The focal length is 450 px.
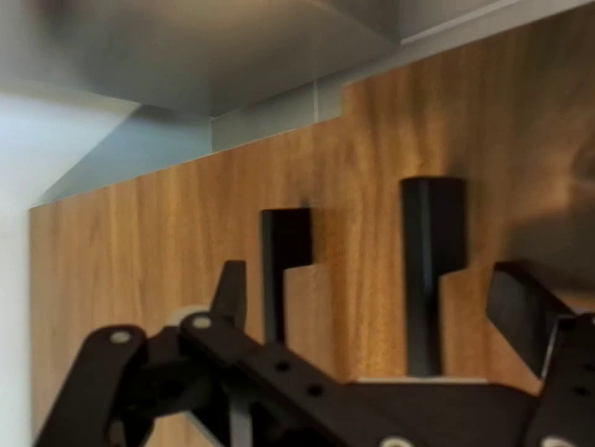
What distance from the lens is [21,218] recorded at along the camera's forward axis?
2.226 ft

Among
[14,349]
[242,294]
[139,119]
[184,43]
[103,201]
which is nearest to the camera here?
[242,294]

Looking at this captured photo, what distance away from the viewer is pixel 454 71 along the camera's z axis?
0.220 meters

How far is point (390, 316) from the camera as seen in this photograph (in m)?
0.244

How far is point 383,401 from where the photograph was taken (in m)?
0.089

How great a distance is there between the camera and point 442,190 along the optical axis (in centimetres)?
20.5

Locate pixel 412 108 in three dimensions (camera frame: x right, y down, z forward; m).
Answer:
(0.059, -0.059, 0.236)

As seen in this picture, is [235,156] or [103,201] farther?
[103,201]

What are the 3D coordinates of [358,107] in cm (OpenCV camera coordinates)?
(3.4, -6.6, 25.8)

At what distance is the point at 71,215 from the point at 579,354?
576mm

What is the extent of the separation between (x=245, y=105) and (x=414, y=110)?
62.8 centimetres

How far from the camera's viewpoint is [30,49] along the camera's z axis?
536 mm

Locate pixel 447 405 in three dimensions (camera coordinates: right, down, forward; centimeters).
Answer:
(2.9, 3.6, 9.0)

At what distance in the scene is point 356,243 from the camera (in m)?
0.258

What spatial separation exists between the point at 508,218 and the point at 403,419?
14.5 cm

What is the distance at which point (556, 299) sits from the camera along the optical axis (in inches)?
5.15

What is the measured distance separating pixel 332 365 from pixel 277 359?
0.188m

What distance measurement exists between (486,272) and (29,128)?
0.722 meters

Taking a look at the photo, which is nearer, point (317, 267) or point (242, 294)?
point (242, 294)

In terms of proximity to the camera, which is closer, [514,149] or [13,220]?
[514,149]

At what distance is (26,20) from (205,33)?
0.606ft

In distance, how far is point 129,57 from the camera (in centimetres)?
57.9

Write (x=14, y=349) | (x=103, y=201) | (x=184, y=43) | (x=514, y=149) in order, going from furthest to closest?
(x=14, y=349)
(x=184, y=43)
(x=103, y=201)
(x=514, y=149)
